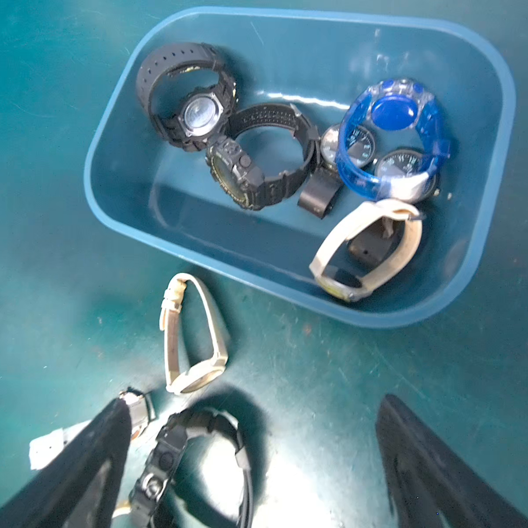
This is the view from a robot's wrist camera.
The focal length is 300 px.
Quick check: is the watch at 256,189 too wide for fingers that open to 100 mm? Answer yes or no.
no
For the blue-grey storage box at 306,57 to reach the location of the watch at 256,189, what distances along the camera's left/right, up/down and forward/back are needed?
37 mm to the left, 93 mm down, 18 mm back
